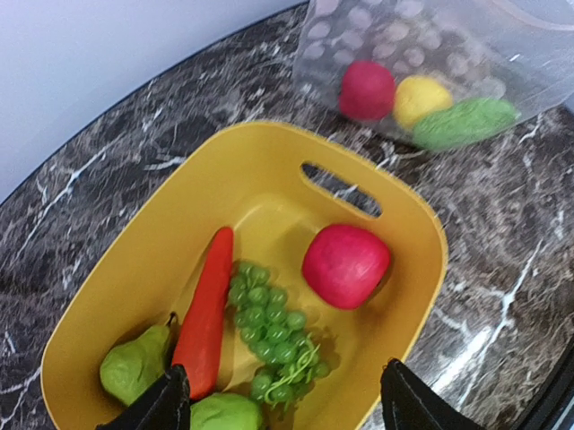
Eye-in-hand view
Prompt: If this photo were rotated 90 degrees counterclockwise, would the yellow lemon end up nearer the bottom or top?
Response: top

Prompt: Sweeping across the picture rightward, which of the red-orange carrot or the red ball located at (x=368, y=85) gets touched first?
Response: the red-orange carrot

Prompt: If a cloth were dragged sideways across the view toward the right, which would be the final one it met, the green fruit located at (x=134, y=365) or the yellow lemon?
Response: the yellow lemon

Prompt: Suppose a hand passes sideways just in front of the lens, blocking the red ball earlier than the red-orange carrot. From which side, left or right, did it enter?
Response: right

